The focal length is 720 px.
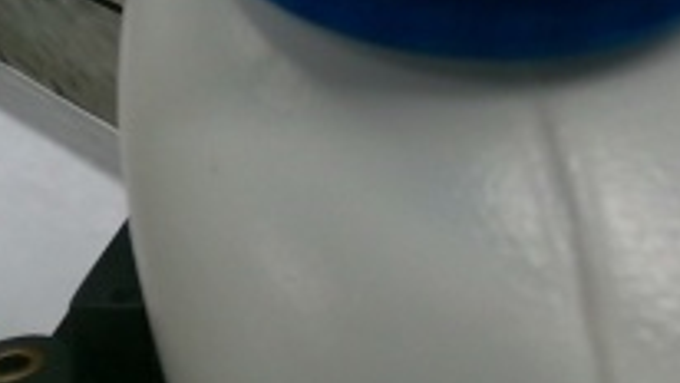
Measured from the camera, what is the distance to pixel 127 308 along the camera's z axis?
0.080m

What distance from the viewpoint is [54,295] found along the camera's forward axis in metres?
0.260

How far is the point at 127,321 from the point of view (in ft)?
0.262

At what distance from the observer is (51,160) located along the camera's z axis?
11.77 inches

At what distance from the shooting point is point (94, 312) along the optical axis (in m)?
0.080

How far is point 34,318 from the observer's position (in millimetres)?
254
